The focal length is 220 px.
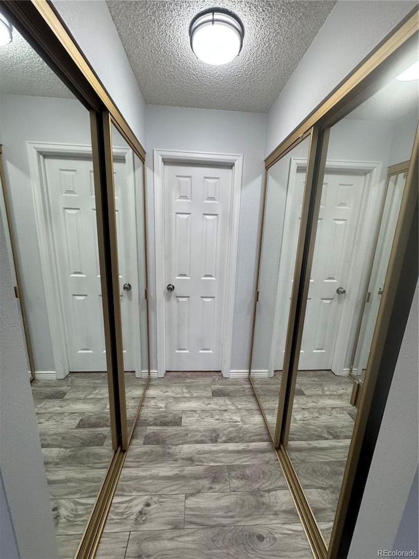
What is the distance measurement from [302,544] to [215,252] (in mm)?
1935

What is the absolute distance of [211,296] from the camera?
2215 mm

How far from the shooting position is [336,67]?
3.08ft

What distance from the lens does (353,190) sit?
3.33 feet

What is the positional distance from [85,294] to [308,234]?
1246mm

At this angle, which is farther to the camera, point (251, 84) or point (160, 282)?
point (160, 282)

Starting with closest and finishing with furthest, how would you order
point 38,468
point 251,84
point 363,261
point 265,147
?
point 38,468 < point 363,261 < point 251,84 < point 265,147

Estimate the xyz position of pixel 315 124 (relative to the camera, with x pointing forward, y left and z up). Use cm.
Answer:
(112, -55, 80)

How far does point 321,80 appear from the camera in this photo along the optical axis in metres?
1.06

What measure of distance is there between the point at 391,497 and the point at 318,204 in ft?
3.86

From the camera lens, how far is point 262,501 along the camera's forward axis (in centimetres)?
125

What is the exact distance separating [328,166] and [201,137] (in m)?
1.16

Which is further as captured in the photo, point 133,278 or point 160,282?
point 160,282

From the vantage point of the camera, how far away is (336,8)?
3.06 ft

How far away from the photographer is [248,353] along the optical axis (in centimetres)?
229

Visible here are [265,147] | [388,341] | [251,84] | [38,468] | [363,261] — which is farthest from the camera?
[265,147]

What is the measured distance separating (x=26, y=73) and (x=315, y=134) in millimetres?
1229

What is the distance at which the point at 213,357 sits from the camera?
2359mm

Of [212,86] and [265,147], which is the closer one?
[212,86]

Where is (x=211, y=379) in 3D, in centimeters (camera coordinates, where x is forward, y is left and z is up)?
(229, -2, -105)

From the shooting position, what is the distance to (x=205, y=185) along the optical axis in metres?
1.98

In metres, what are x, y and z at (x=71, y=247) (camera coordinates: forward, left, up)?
(0.98, 0.62, 0.15)

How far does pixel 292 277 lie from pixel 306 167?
65 cm
